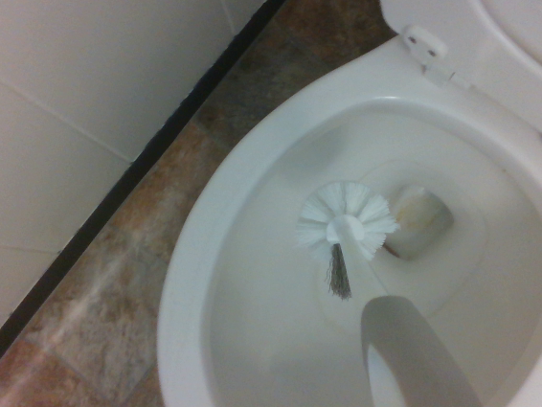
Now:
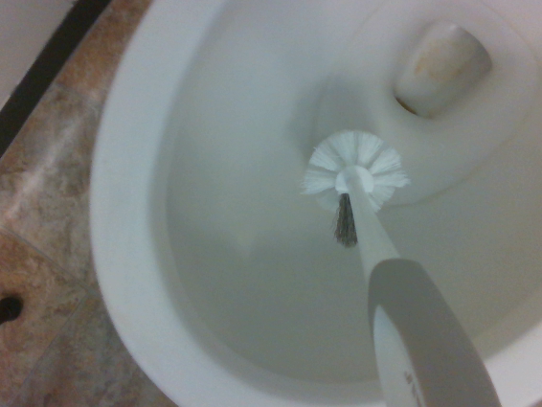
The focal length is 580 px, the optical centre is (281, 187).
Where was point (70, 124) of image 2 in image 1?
[114, 259]
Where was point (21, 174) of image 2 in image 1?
[69, 302]
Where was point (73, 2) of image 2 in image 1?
[130, 163]
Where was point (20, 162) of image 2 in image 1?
[70, 291]
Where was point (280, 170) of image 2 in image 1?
[292, 299]
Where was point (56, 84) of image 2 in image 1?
[107, 226]
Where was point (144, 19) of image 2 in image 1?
[204, 192]
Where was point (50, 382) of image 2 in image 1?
out of view
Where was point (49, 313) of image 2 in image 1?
out of view
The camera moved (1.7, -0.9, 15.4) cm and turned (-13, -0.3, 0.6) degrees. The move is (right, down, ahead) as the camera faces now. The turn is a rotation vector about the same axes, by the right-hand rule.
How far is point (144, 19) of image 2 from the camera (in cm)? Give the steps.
In image 1: (204, 192)
Lens distortion: small
With the camera's turn undone = (204, 192) rotated by (13, 0.3, -0.6) degrees = (205, 59)
Shift in x = 205 - 144 = 61 px
Pixels from centre = 205 - 281 = -76 px
Depth = (focal length * move right - pixels from centre * move ahead) / shift = (580 * 1.7 - (-76) * 15.4) / 61 = (986 - (-1170.4)) / 61 = 2156.4 / 61 = 35.4 cm
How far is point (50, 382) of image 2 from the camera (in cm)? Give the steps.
In image 1: out of view, so can't triangulate
Depth by eye: about 77.0 cm
